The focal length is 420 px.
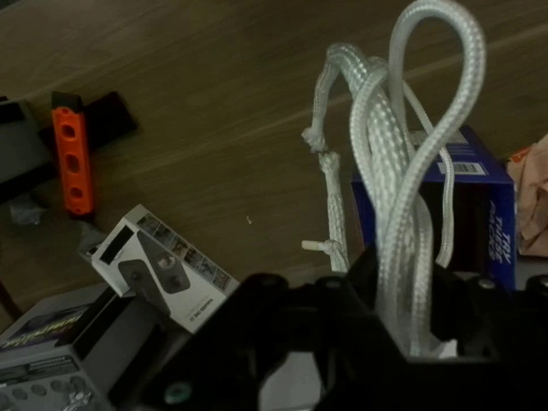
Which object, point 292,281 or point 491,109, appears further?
point 292,281

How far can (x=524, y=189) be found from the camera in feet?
1.91

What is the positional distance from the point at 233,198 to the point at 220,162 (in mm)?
66

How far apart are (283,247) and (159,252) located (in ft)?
0.68

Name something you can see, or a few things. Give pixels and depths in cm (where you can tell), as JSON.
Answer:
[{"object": "ropes", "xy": [394, 160]}, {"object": "box", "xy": [503, 228], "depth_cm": 46.8}]

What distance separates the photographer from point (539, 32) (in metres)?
0.53

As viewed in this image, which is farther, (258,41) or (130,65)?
(130,65)

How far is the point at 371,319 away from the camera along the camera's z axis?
0.325 feet

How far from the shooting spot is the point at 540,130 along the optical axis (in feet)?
1.92

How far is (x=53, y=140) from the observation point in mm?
720

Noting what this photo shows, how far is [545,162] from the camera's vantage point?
1.840 ft

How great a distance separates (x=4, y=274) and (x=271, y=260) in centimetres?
54.4

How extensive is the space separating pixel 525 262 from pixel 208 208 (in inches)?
21.23

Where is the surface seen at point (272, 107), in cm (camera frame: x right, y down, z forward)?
(-0.2, -14.9, 64.2)

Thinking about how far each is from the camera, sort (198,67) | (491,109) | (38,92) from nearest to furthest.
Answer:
(491,109) → (198,67) → (38,92)

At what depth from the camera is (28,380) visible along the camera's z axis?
0.66 m

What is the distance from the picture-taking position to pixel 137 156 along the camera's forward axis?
72.3 cm

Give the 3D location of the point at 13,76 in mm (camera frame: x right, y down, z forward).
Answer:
(-413, -206, 709)
